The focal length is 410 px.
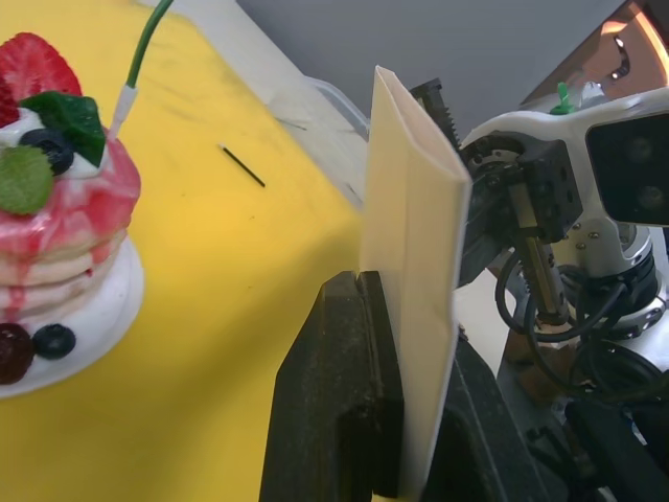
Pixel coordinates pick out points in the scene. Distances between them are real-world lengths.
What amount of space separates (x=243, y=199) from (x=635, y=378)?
31.1 cm

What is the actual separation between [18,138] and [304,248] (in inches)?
8.81

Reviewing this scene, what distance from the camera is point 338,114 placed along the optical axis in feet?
2.219

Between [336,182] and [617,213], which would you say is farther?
[336,182]

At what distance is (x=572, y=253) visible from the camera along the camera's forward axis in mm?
263

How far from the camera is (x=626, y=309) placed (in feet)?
0.902

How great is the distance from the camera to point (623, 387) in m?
0.295

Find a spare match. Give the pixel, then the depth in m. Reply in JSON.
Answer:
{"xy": [241, 166], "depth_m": 0.354}

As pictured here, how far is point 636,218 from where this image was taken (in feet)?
0.495

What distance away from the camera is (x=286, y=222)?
34.3 centimetres

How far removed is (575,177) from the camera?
166 mm

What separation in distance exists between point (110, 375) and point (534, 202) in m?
0.188

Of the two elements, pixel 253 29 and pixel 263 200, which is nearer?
pixel 263 200

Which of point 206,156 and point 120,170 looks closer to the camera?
point 120,170

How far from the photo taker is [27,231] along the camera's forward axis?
12.5 centimetres

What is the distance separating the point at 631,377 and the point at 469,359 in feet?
0.982

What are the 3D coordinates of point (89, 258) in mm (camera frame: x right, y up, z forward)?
(-91, -1, 152)

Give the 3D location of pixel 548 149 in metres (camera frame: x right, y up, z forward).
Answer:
(0.082, 0.042, 0.159)
